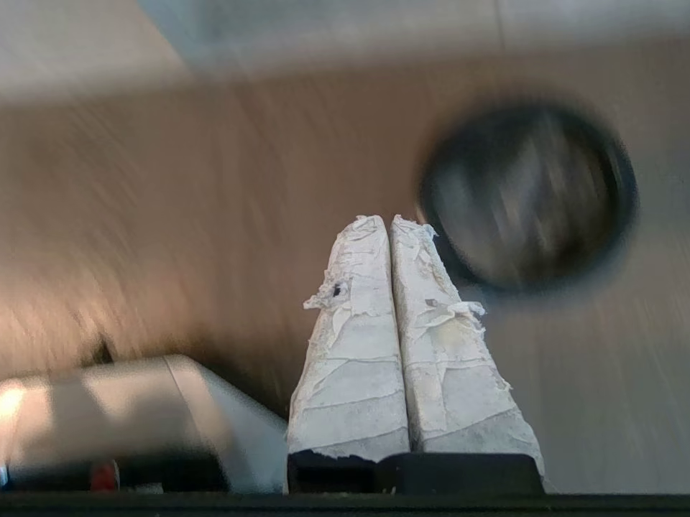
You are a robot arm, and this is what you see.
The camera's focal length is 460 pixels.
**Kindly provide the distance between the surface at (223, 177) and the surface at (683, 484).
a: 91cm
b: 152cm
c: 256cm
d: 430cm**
a

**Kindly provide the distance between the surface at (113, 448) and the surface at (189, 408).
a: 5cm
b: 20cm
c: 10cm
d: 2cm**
c

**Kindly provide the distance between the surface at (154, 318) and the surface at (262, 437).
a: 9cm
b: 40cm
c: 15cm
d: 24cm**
b

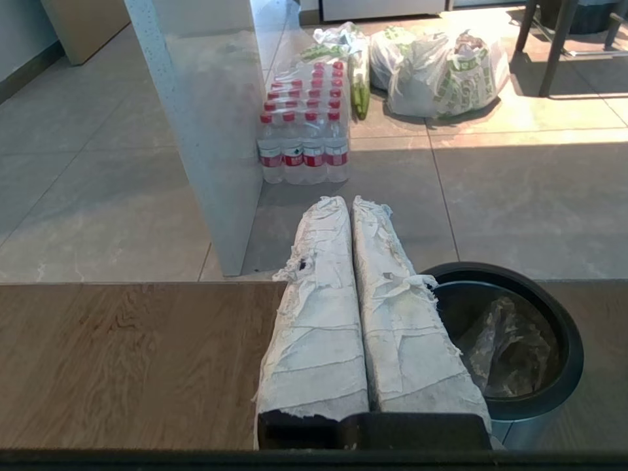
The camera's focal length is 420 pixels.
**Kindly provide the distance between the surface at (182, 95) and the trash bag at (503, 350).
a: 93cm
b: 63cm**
b

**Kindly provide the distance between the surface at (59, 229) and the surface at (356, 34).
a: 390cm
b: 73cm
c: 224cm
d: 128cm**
d

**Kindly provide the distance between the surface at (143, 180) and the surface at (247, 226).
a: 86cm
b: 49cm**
b

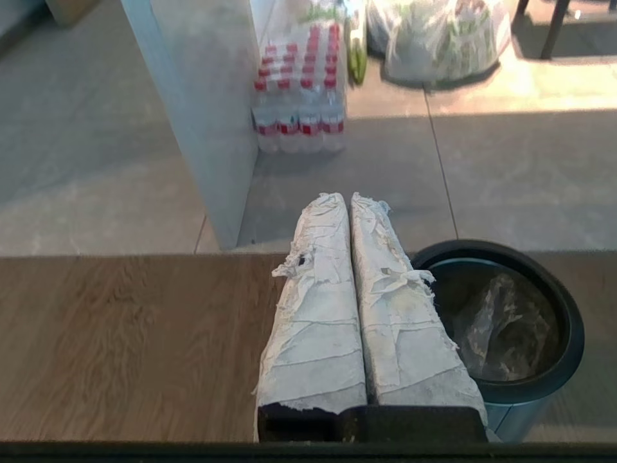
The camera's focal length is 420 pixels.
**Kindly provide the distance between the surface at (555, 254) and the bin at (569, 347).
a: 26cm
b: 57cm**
b

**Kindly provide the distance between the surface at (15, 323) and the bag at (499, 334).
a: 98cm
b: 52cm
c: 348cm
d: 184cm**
a

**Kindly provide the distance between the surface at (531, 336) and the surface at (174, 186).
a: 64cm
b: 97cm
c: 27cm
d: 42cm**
b

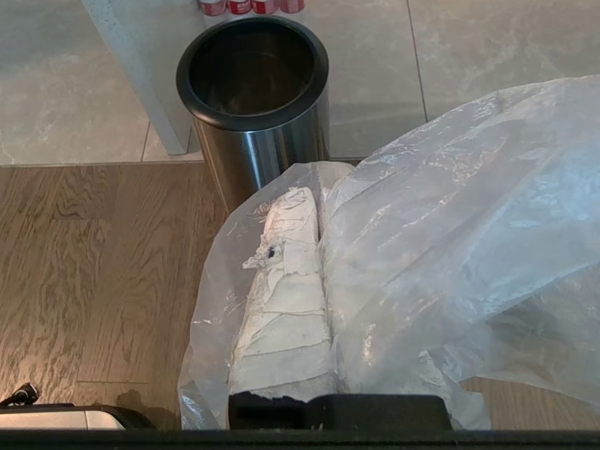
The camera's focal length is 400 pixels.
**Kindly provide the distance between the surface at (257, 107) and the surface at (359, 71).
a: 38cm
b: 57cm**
a

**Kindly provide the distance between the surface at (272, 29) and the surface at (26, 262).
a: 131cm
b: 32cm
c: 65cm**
c

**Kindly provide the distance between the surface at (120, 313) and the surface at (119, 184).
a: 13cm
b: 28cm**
b

